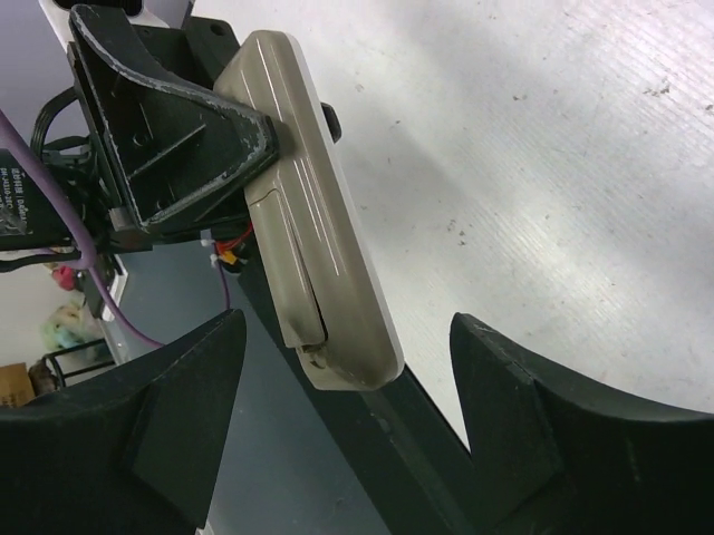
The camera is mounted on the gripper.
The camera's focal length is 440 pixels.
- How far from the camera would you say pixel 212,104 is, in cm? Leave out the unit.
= 15.4
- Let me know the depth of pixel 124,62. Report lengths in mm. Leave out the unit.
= 176
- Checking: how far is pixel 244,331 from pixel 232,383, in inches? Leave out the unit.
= 0.9
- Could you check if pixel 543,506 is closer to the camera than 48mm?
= Nope.
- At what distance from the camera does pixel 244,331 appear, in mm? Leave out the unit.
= 150
